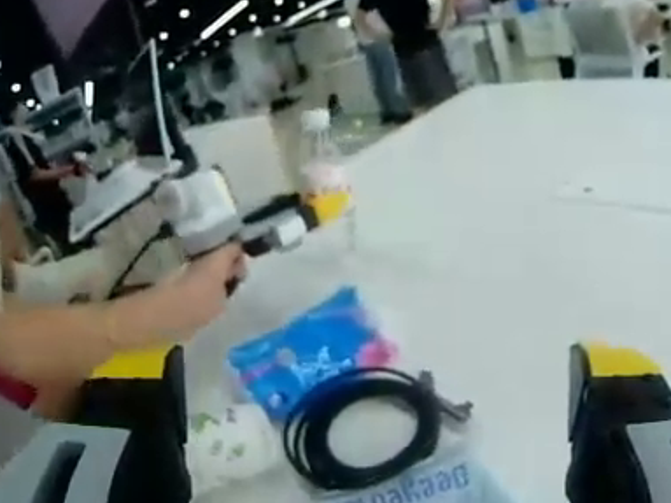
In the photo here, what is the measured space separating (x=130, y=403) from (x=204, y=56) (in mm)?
5407

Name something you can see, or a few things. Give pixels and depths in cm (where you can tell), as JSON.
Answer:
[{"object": "small white patterned packet", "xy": [228, 440], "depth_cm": 21.7}, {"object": "coiled black cable", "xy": [365, 425]}, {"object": "blue packet", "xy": [309, 349], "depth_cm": 31.4}]

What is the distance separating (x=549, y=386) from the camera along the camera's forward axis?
216 millimetres

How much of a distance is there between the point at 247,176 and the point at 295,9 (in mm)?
3653

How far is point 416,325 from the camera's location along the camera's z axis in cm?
32.0

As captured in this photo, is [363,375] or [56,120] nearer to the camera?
[363,375]

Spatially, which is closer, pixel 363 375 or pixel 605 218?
pixel 363 375

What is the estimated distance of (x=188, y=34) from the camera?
4274 millimetres

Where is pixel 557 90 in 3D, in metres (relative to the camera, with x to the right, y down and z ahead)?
(0.537, -0.375, 0.719)

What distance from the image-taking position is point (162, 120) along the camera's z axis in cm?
59.9

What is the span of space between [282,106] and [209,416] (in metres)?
5.126

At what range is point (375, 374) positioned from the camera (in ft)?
0.926

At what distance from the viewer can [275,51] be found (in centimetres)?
454.0

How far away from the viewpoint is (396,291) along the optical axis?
14.52 inches

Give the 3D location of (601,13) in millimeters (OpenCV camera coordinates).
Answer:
(1394, -1200, 1271)

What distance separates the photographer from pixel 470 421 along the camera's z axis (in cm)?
22.3

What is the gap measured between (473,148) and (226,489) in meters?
0.613

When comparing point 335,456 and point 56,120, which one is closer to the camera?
point 335,456
